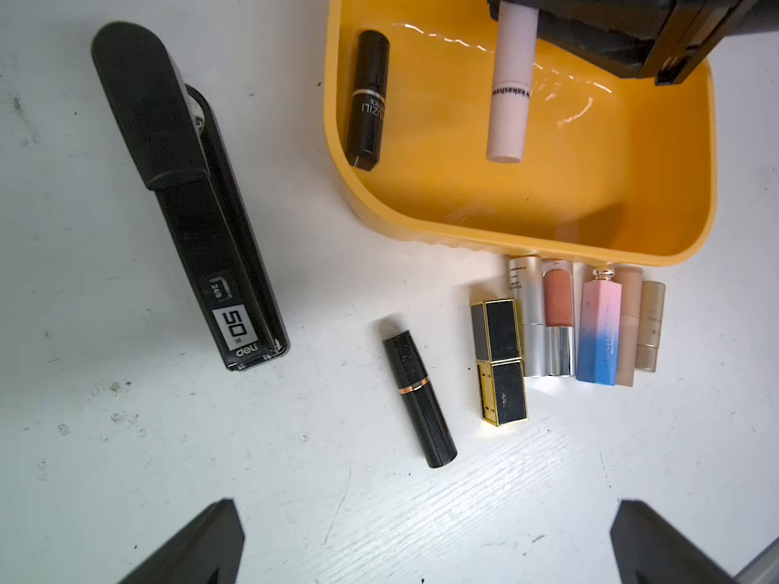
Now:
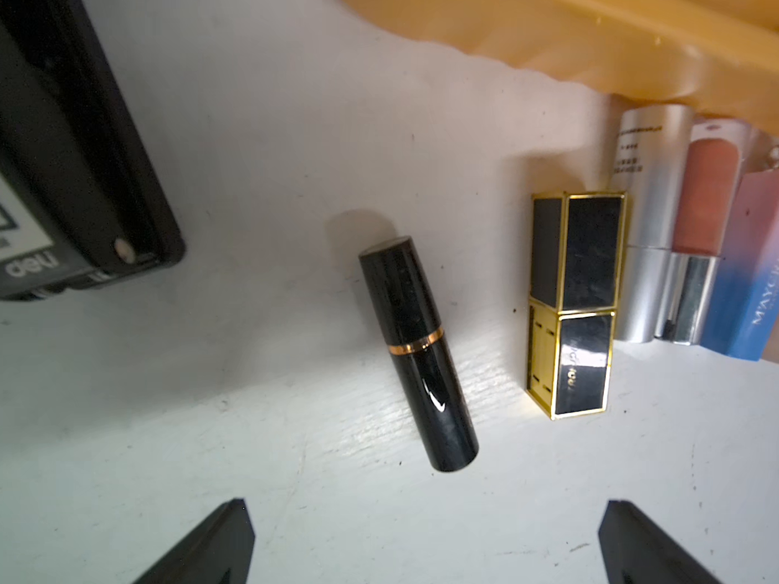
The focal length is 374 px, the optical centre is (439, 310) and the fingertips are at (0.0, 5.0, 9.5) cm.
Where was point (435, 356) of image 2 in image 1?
[426, 392]
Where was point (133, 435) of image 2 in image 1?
[250, 461]
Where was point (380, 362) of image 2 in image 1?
[394, 405]
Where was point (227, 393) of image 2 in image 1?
[306, 430]
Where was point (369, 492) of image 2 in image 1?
[391, 496]
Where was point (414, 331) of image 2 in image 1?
[413, 378]
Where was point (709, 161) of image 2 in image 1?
[556, 279]
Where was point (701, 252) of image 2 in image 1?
[563, 324]
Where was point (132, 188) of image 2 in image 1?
[273, 316]
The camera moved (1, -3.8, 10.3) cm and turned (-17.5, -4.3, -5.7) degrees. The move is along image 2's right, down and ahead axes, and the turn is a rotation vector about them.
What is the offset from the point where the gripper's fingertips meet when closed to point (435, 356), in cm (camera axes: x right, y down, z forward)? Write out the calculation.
Match in image 1: (426, 392)
Lens distortion: small, but non-square pixels can throw off triangulation
Depth: about 12.4 cm
Right of the camera = (x - centre x) * depth / focal length = (435 - 439) * 12.4 / 374 = -0.1 cm
Down from the camera = (y - centre y) * depth / focal length = (356 - 310) * 12.4 / 374 = 1.5 cm
Offset = (right, down, depth) - fingertips = (-0.1, 1.5, 12.4) - (0.0, 5.0, 9.5) = (-0.1, -3.5, 2.9) cm
Between the fingers? no
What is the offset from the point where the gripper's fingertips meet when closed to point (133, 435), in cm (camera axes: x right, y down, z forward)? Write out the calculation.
Match in image 1: (250, 461)
Lens distortion: small
Without the rotation = (250, 461) rotated by (17.5, 4.3, 5.7) degrees = (287, 321)
Disparity in x = 287 - 133 = 154 px
Pixels from centre = 287 - 439 = -152 px
Depth = (focal length * move right - pixels from centre * move ahead) / disparity = (374 * 1 - (-152) * 10.3) / 154 = (374 - (-1565.6)) / 154 = 1939.6 / 154 = 12.6 cm
Right of the camera: about -10.3 cm
Down from the camera: about 4.0 cm
Offset = (right, down, depth) - fingertips = (-10.3, 4.0, 12.6) - (0.0, 5.0, 9.5) = (-10.3, -1.0, 3.1) cm
Between the fingers? no
